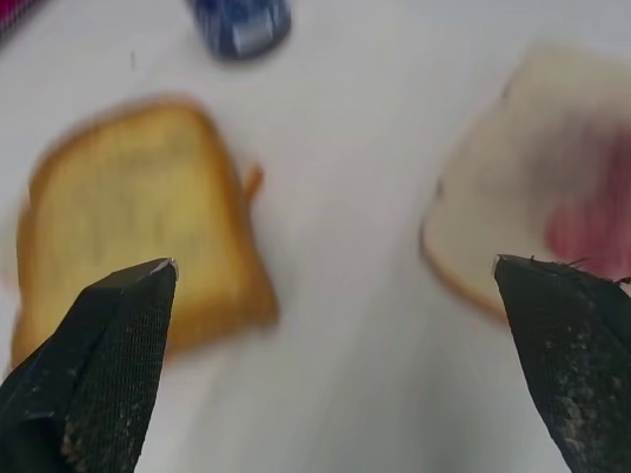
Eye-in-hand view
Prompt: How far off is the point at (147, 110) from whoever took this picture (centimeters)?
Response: Roughly 24.3 centimeters.

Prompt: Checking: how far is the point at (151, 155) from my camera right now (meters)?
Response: It's about 0.225 meters away.

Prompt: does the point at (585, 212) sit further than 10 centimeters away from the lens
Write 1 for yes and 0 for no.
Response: 1

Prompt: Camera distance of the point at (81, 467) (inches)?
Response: It's about 2.4 inches away.

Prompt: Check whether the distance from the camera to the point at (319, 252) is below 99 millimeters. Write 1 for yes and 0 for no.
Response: 0

